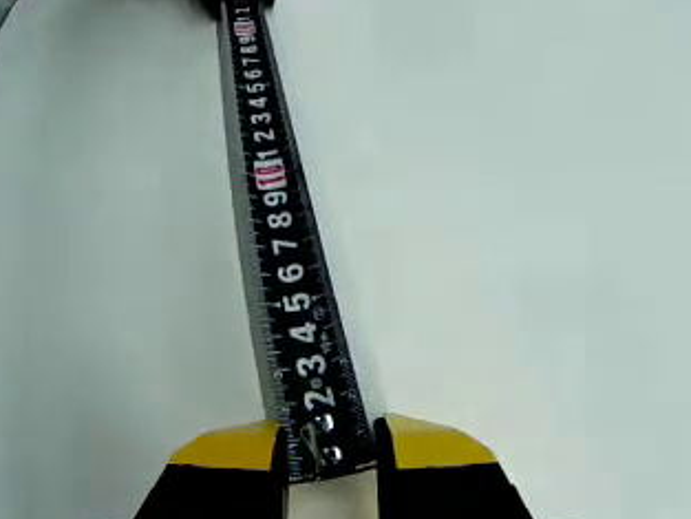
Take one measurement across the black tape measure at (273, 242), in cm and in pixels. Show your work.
Physical size: about 2.6 cm
Endpoints: (241, 251), (315, 231)
Size in the image = sqrt((315 - 241)^2 + (251 - 231)^2) = 77 px
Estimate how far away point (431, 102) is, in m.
0.20
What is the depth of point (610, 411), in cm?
12.0
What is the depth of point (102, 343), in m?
0.14
